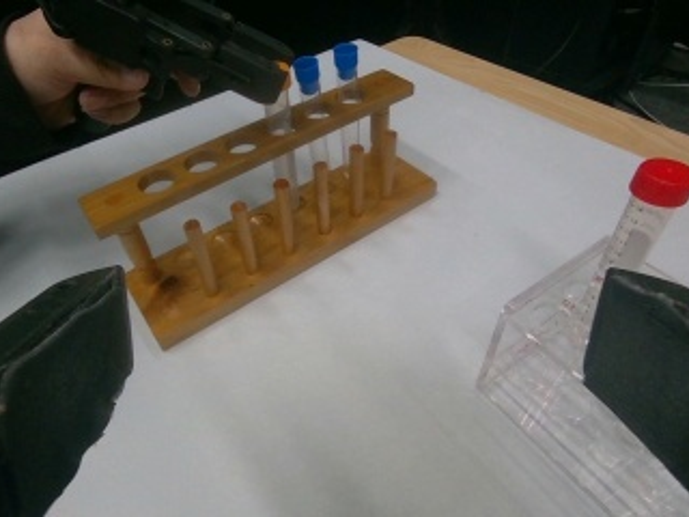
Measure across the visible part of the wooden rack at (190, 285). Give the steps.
True size ≈ 10.3 cm
Edges: (237, 130), (313, 263)
Apparent size = √((313 - 237)² + (263 - 130)²) = 153 px
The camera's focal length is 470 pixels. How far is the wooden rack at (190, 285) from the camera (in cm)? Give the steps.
Depth = focal length × true size / apparent size = 470 × 10.3 / 153 = 31.6 cm
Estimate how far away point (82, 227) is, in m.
0.392
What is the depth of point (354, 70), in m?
0.309
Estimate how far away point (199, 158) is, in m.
0.298
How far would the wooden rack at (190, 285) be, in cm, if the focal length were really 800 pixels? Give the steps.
Depth = focal length × true size / apparent size = 800 × 10.3 / 153 = 53.9 cm
